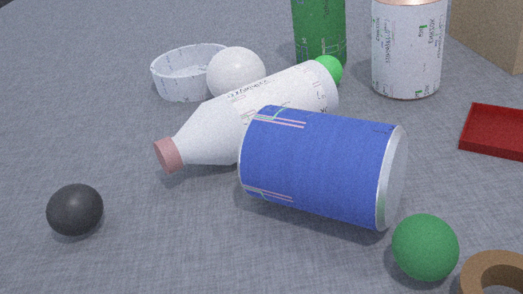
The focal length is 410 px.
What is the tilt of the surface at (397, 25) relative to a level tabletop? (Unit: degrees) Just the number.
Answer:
90
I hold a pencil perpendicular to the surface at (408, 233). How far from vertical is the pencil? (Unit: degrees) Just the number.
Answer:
37
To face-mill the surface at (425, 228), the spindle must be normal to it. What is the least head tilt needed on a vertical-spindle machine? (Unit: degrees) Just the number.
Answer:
9
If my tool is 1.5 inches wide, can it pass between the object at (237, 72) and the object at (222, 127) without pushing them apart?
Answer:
No.
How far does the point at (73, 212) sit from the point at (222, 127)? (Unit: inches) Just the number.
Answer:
5.0
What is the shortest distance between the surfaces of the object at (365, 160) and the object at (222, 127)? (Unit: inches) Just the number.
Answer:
0.4
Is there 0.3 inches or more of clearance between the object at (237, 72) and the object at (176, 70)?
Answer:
No.
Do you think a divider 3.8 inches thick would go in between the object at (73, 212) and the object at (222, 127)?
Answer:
No.
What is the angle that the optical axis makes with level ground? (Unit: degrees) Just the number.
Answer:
35
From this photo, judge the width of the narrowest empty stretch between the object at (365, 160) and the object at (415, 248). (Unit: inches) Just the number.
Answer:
0.3
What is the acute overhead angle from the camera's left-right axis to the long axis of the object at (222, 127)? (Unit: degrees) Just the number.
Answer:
32
